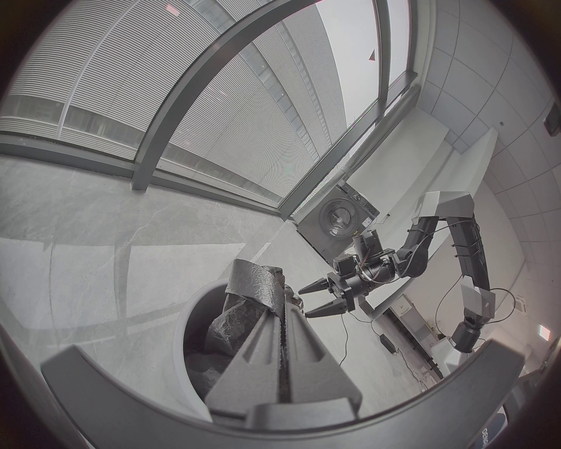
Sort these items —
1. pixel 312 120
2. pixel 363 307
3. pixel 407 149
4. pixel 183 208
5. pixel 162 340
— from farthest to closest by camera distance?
pixel 407 149, pixel 363 307, pixel 312 120, pixel 183 208, pixel 162 340

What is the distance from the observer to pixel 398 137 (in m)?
1.70

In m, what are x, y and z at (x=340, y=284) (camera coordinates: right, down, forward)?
(0.111, 0.111, 0.262)

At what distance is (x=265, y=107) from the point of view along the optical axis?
0.75m

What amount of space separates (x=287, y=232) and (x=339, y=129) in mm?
1258

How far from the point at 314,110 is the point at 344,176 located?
1057 mm

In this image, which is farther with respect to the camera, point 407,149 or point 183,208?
point 407,149

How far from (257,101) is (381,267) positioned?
3.120ft

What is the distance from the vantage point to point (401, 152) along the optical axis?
5.565 ft

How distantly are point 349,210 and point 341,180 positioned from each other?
1.198ft

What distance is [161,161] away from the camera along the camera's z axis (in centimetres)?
59.9

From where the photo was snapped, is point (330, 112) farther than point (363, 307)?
No

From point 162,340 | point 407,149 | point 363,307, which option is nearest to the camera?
point 162,340

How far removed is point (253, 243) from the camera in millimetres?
888

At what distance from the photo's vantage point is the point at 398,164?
5.659 ft

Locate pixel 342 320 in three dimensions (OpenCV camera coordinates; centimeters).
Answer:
(40.0, 62.7, 85.8)

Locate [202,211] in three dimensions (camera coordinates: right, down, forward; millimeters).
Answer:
(-419, -76, 751)

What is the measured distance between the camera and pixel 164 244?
0.43 meters

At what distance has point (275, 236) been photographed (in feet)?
4.01

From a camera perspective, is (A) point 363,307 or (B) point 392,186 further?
(B) point 392,186

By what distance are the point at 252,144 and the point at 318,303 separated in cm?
110.4

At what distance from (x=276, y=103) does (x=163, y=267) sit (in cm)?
101.4

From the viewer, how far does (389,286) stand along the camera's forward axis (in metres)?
1.23
